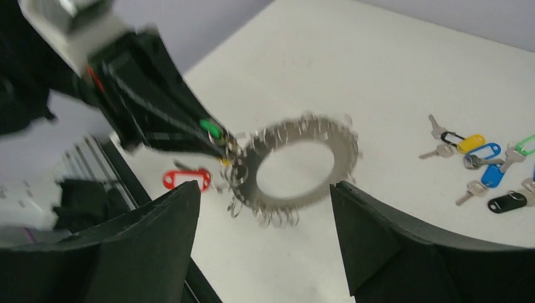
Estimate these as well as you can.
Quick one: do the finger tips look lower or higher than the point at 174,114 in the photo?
The finger tips are lower in the photo.
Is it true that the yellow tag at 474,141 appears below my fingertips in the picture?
No.
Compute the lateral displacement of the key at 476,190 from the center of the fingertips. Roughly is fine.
Best guess: 12 inches right.
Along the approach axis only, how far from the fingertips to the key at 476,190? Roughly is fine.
Around 5 inches forward.
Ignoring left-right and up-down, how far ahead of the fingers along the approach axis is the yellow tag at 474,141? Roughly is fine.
Around 8 inches to go.
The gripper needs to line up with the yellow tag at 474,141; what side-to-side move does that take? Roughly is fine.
For the yellow tag at 474,141: 13 inches right.
